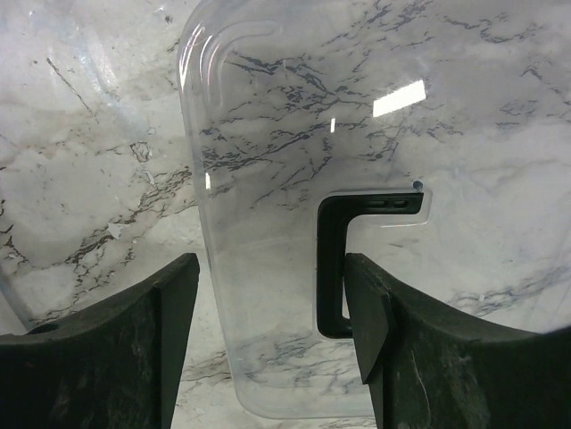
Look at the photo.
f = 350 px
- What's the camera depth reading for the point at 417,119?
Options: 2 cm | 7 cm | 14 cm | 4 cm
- 14 cm
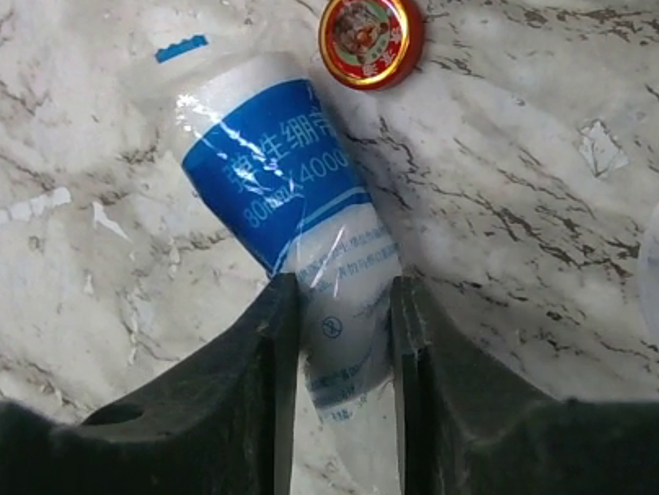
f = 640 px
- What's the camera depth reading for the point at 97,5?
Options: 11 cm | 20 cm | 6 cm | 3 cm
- 20 cm
